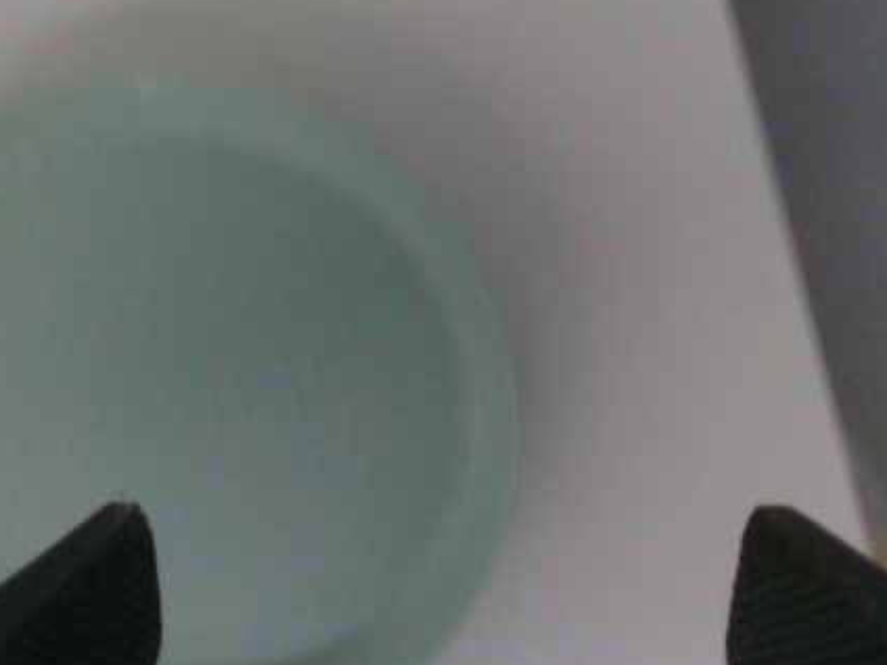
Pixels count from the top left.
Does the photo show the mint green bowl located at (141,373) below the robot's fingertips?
no
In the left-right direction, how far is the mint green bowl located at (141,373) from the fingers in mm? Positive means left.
75
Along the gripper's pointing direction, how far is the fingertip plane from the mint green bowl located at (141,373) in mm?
135
